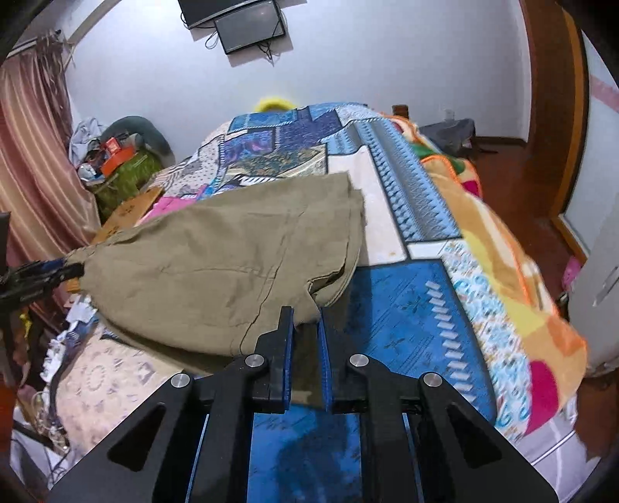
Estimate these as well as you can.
Ranking pixel 275,137 and pixel 412,83 by depth, the farther comes out as pixel 412,83.
Straight-line distance, pixel 465,256 to pixel 473,346: 122 mm.
From where the picture was taken, pixel 465,256 is about 232 mm away.
The extra depth of pixel 123,191 over pixel 473,346 is 1126 mm.
Seen from the camera, pixel 491,238 lies at a depth of 239 mm.
